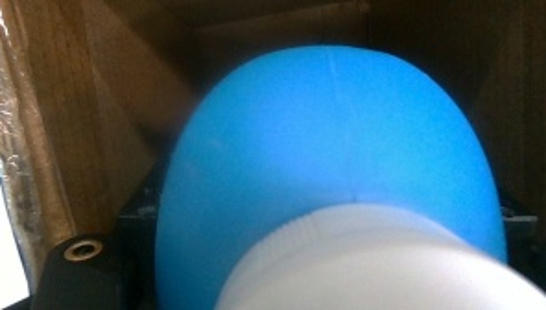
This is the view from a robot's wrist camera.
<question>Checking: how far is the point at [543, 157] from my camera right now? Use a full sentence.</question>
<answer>The range from the camera to the point at [543, 157] is 8.1 cm.</answer>
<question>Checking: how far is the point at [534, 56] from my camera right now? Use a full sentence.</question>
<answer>The range from the camera to the point at [534, 56] is 8.2 cm.</answer>
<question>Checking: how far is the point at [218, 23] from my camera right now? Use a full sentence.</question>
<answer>The range from the camera to the point at [218, 23] is 19.5 cm.</answer>
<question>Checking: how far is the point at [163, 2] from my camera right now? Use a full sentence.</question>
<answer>The range from the camera to the point at [163, 2] is 13.7 cm.</answer>
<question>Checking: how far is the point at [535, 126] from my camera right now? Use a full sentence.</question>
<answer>The range from the camera to the point at [535, 126] is 8.4 cm.</answer>
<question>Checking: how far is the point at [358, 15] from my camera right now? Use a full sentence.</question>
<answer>The range from the camera to the point at [358, 15] is 19.9 cm.</answer>
